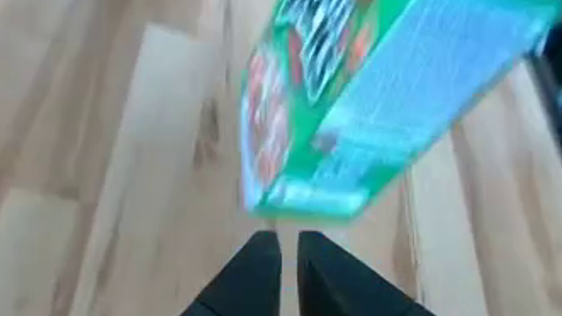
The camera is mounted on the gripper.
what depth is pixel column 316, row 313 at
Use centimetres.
about 8.8 centimetres
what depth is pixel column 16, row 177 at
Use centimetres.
about 26.6 centimetres
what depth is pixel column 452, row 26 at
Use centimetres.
about 13.6 centimetres
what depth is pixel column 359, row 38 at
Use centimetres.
about 14.7 centimetres
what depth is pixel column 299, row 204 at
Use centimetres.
about 17.1 centimetres
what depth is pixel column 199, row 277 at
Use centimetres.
about 26.8 centimetres
